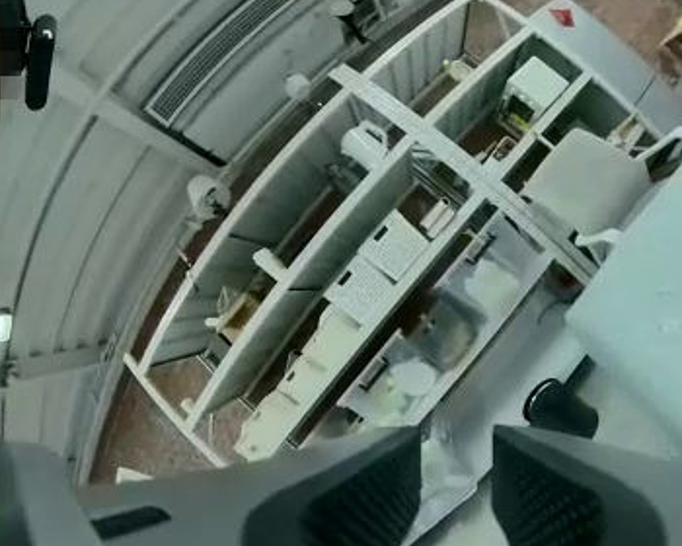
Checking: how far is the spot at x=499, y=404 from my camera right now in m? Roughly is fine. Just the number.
1.3

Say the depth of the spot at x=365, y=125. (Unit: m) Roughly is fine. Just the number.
1.4

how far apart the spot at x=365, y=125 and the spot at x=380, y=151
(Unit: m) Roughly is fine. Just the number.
0.2

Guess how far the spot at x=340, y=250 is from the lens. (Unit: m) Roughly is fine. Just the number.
1.7

